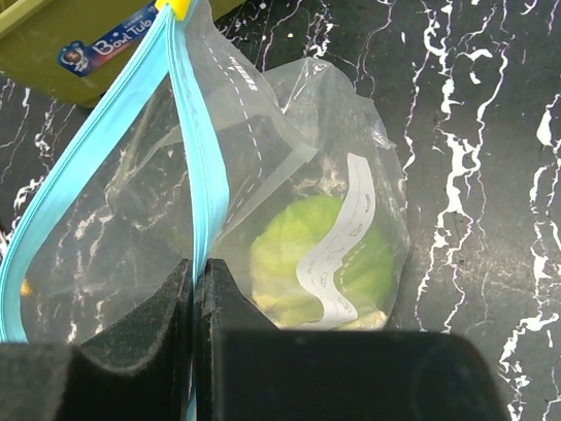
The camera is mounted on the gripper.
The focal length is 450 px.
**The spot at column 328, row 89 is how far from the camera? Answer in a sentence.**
The image puts the spot at column 328, row 89 at a depth of 38.9 cm.

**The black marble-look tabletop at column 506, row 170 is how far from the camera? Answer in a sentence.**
Measured from the camera, the black marble-look tabletop at column 506, row 170 is 35.2 cm away.

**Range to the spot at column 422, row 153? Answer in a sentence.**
Along the camera's viewing axis, the spot at column 422, row 153 is 37.2 cm out.

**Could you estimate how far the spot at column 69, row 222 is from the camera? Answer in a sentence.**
The z-distance from the camera to the spot at column 69, row 222 is 17.5 cm.

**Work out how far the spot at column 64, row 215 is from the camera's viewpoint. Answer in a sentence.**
In camera coordinates, the spot at column 64, row 215 has a depth of 16.9 cm.

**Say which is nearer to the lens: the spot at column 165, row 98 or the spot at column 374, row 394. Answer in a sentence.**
Comparing the spot at column 165, row 98 and the spot at column 374, row 394, the smaller distance from the camera belongs to the spot at column 374, row 394.

